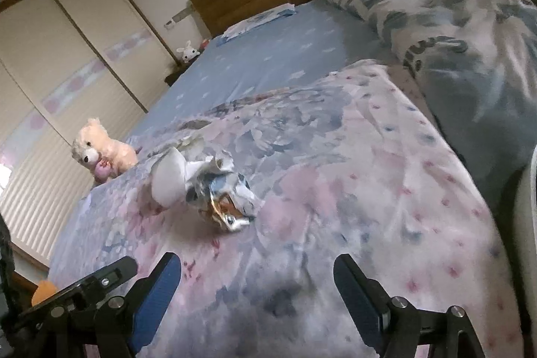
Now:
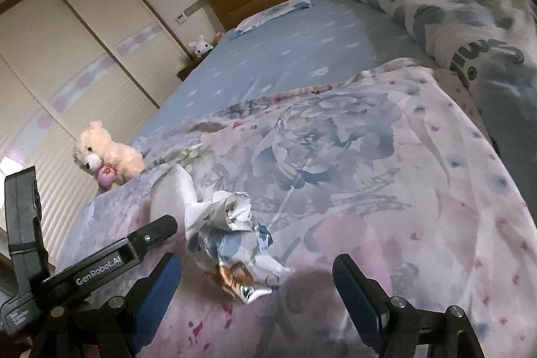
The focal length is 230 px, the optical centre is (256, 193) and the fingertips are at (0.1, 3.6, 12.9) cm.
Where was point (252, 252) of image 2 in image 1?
[234, 185]
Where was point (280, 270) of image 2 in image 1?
[253, 198]
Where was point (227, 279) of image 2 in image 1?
[216, 209]
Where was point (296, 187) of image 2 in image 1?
[268, 155]
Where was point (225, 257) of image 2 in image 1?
[214, 192]
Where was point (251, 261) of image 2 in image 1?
[233, 191]
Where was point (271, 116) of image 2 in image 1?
[251, 108]
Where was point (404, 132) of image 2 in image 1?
[351, 111]
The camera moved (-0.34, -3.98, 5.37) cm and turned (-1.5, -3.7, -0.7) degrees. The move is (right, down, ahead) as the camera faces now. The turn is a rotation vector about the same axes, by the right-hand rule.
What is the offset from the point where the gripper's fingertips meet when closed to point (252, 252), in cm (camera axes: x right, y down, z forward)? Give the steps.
Match in image 1: (234, 185)
Lens distortion: small
Corrected for the turn = (234, 185) rotated by (1.5, 3.7, 0.7) degrees = (249, 179)
Shift in y = 179 - 252 = -73 px
Pixels from centre = 179 - 193 = -14 px
Depth = (focal length × move down - pixels from centre × move ahead) / shift = (230 × (-3.98) - (-14) × 5.37) / (-73) = (-915.4 - (-75.18)) / (-73) = -840.22 / (-73) = 11.5 cm
Right of the camera = (x - centre x) × depth / focal length = (252 - 256) × 11.5 / 230 = -0.2 cm
Down from the camera = (y - centre y) × depth / focal length = (252 - 193) × 11.5 / 230 = 3.0 cm
Offset = (right, down, depth) - fingertips = (-0.2, 3.0, 11.5) - (0.1, 3.6, 12.9) = (-0.3, -0.6, -1.4) cm
Between the fingers? yes
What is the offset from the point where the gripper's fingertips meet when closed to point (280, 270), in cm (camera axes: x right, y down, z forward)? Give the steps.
Match in image 1: (253, 198)
Lens distortion: small
Corrected for the turn = (253, 198) rotated by (1.5, 3.7, 0.7) degrees = (268, 192)
Shift in y = 192 - 270 = -78 px
Pixels from centre = 192 - 193 = -1 px
Depth = (focal length × move down - pixels from centre × move ahead) / shift = (230 × (-3.98) - (-1) × 5.37) / (-78) = (-915.4 - (-5.37)) / (-78) = -910.03 / (-78) = 11.7 cm
Right of the camera ≈ 1.3 cm
Down from the camera ≈ 4.1 cm
Offset = (right, down, depth) - fingertips = (1.3, 4.1, 11.7) - (0.1, 3.6, 12.9) = (1.2, 0.5, -1.2) cm
Between the fingers? yes
